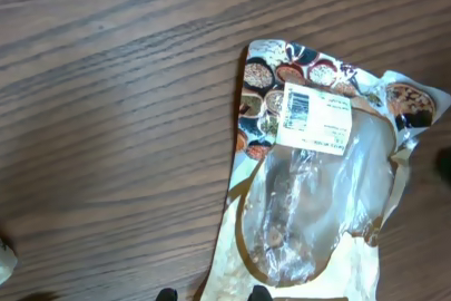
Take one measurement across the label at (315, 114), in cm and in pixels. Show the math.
True size ≈ 4.0 cm
Edge pixels: (309, 149), (320, 92)
Size in the image = √((320 - 309)² + (149 - 92)²) = 58 px
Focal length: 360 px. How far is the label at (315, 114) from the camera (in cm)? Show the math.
Depth = focal length · true size / size in the image = 360 · 4.0 / 58 = 24.8 cm
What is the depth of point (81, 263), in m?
0.24
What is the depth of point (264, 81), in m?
0.24
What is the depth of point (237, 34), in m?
0.24
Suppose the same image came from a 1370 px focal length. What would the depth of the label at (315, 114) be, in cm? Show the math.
Depth = focal length · true size / size in the image = 1370 · 4.0 / 58 = 94.5 cm
